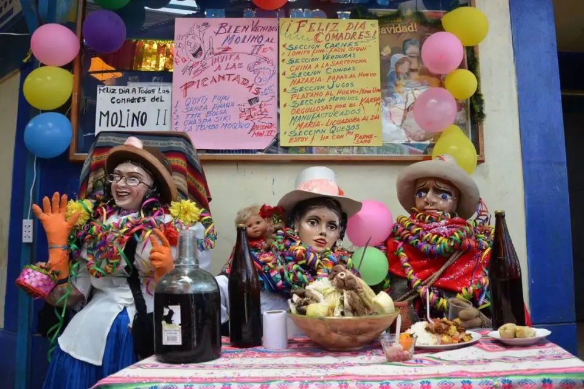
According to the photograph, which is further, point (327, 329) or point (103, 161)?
point (103, 161)

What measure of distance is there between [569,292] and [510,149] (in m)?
0.81

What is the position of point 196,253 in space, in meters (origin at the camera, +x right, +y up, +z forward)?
(-0.25, -0.16, 1.38)

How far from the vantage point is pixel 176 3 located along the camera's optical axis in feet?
9.29

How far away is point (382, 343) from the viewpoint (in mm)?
1255

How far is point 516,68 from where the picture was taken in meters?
2.90

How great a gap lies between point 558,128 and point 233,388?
8.17ft

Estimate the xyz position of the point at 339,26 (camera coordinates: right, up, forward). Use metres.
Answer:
(0.26, 0.91, 2.85)

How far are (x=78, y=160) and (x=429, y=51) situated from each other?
1.86 m

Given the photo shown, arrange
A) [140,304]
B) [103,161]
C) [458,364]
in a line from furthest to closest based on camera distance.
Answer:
1. [103,161]
2. [140,304]
3. [458,364]

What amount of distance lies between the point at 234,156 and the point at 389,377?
1788 mm

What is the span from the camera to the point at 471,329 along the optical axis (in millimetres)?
1654

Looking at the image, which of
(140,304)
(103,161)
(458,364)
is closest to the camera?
(458,364)

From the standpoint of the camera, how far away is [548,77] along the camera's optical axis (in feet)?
9.50

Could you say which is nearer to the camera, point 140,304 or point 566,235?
point 140,304

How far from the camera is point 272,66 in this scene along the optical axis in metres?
2.81

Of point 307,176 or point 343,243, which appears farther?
point 343,243

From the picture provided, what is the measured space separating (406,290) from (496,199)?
3.16 ft

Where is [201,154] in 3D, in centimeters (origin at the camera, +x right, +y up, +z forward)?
(-47, 21, 272)

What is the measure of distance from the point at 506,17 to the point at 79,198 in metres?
2.44

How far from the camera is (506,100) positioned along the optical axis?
9.47 feet

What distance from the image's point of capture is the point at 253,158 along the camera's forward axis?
274 cm

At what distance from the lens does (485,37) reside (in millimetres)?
2877
